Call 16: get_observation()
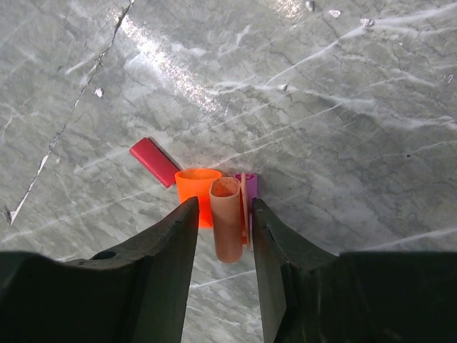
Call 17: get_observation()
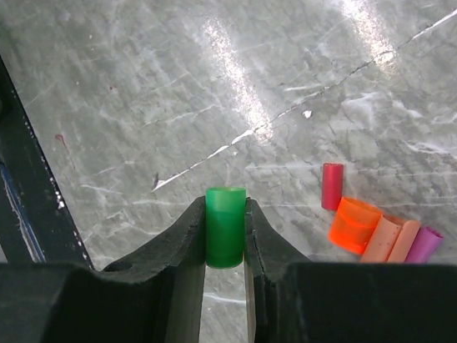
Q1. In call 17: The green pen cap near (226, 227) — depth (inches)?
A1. 4.9 in

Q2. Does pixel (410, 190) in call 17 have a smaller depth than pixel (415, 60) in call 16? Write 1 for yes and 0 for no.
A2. 0

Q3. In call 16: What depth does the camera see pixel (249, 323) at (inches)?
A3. 7.7 in

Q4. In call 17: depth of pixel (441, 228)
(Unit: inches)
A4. 7.8 in

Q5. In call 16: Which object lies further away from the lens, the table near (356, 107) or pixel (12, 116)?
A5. Pixel (12, 116)

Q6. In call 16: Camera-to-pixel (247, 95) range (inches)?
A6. 5.6 in

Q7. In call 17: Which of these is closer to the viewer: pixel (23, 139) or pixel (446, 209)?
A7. Pixel (446, 209)

